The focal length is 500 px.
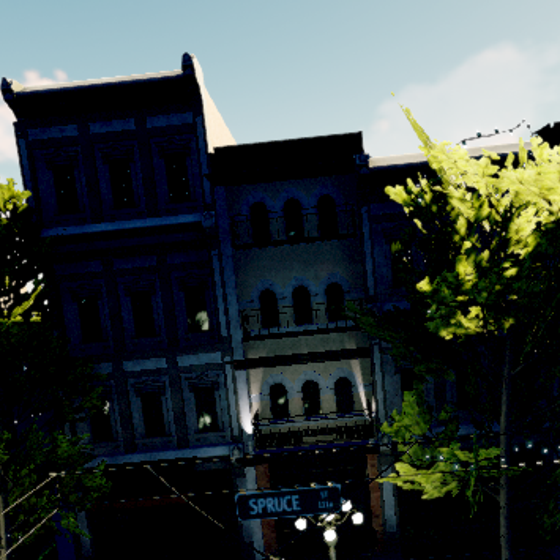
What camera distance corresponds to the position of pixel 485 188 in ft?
26.3

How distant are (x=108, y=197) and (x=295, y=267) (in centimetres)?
571

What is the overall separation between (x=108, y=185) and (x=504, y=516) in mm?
13615

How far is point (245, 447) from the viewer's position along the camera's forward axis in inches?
579

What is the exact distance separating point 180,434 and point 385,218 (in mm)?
8660

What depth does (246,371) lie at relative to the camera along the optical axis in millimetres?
14892

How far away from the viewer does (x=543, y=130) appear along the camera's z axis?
14.1 m

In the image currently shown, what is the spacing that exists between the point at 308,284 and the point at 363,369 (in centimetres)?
300

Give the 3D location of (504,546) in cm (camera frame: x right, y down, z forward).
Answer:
(525, 625, 1084)

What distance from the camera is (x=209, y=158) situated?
14.8m

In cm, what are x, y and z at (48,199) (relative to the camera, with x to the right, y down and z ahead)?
(-660, -218, 1533)

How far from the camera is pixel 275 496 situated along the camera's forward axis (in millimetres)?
7957

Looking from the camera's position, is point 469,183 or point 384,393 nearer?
point 469,183

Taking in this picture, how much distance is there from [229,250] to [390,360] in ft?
18.5

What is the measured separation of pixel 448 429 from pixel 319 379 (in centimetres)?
446

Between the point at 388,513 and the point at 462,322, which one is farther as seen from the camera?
the point at 388,513

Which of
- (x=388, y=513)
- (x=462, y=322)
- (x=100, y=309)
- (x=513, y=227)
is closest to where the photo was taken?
(x=513, y=227)

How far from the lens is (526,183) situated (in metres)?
7.47

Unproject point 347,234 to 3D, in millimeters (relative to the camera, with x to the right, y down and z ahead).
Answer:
(1803, -1126, 13402)

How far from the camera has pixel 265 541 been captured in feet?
47.3

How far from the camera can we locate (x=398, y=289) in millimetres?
14341

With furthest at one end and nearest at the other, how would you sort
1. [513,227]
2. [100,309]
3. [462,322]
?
[100,309]
[462,322]
[513,227]
